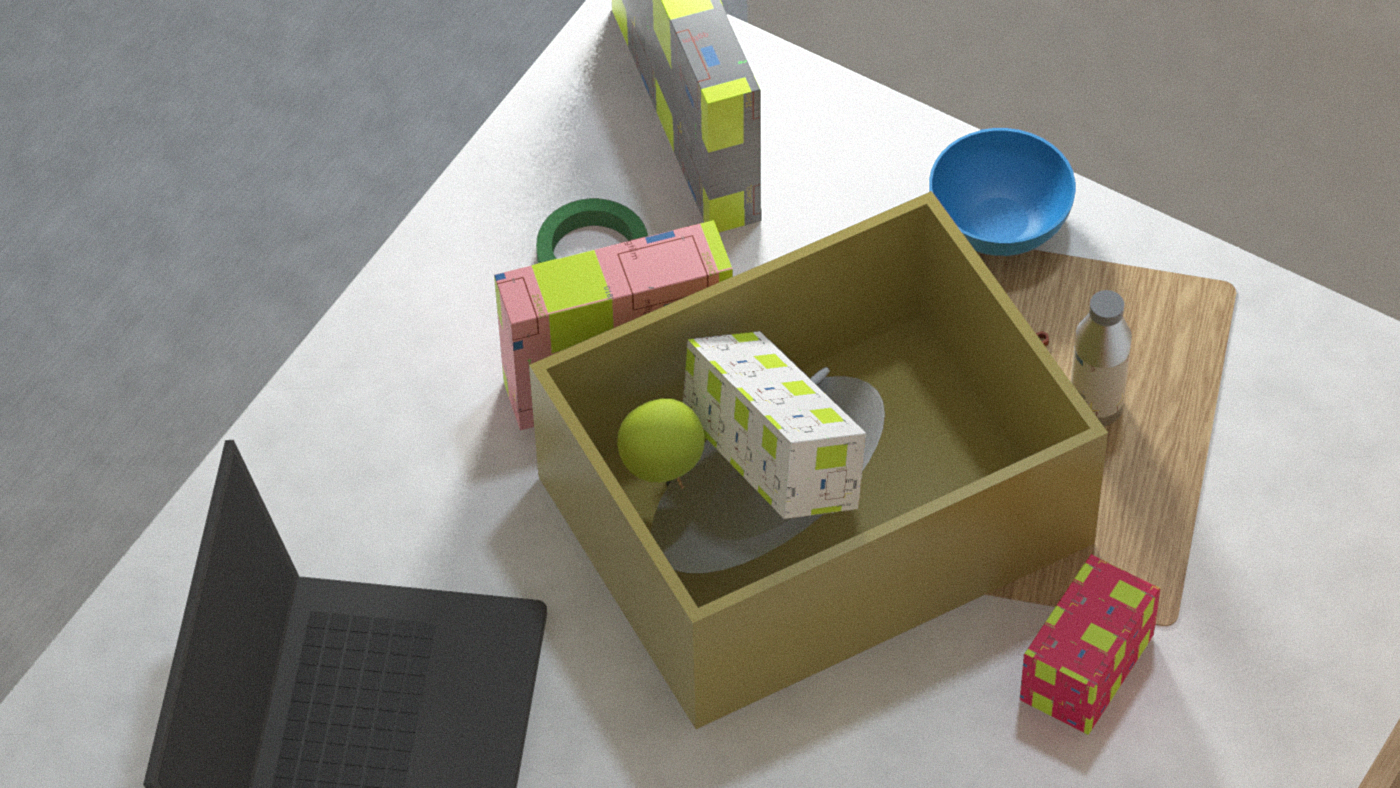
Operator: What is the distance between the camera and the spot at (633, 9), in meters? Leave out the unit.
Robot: 3.83
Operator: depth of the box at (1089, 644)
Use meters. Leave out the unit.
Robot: 3.41
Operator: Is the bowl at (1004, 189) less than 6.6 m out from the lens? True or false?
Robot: true
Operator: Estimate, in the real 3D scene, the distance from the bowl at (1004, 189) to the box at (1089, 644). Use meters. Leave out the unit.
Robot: 0.56
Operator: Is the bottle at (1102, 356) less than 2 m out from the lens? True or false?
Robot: false
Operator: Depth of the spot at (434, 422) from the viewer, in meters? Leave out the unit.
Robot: 3.66
